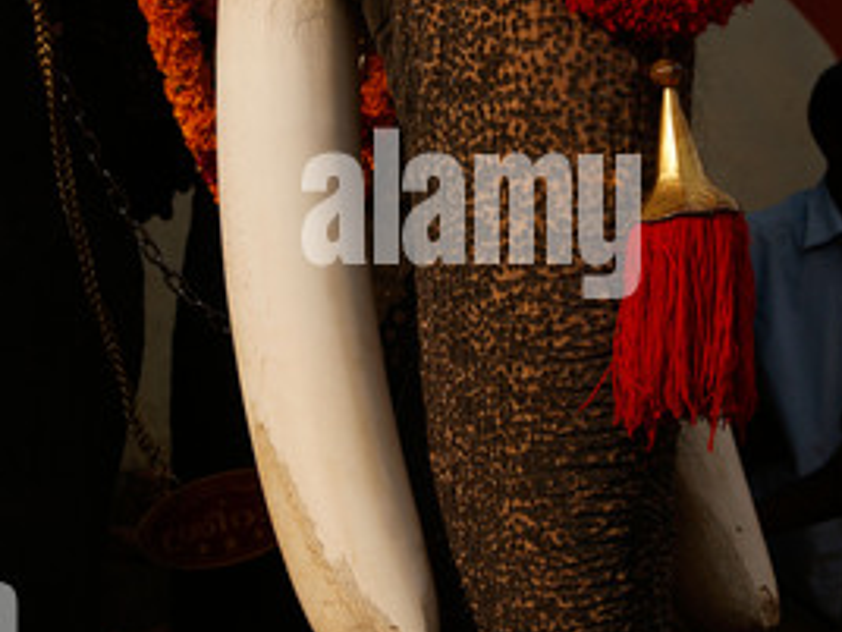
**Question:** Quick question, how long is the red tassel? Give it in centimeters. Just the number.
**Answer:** 19

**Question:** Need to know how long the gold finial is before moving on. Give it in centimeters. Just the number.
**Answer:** 13

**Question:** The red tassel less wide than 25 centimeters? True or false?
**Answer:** True

